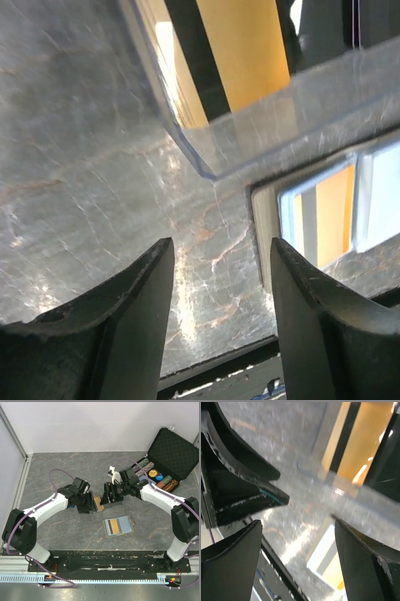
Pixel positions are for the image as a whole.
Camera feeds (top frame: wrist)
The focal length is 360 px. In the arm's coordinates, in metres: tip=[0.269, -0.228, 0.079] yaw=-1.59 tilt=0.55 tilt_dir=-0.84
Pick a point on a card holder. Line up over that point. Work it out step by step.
Card holder: at (355, 201)
Going straight down, the gripper lands at: (171, 177)
Error right in the picture ≈ 0.135 m
Error up in the picture ≈ -0.042 m
Picture right, in the arm's axes = (cos(yaw), sin(yaw)) = (cos(-1.59), sin(-1.59)) = (-0.019, -1.000)
Picture up, in the arm's axes = (-sin(yaw), cos(yaw)) = (1.000, -0.019)
Move = error right × picture right + error up × picture up = 0.135 × (-0.019, -1.000) + (-0.042) × (1.000, -0.019) = (-0.045, -0.134) m
New position = tip + move = (0.269, -0.228) + (-0.045, -0.134) = (0.224, -0.362) m
Distance to move = √((-0.045)² + (-0.134)²) = 0.141 m
Lined up to begin with (within 0.02 m)? 0.141 ≥ 0.02, so no
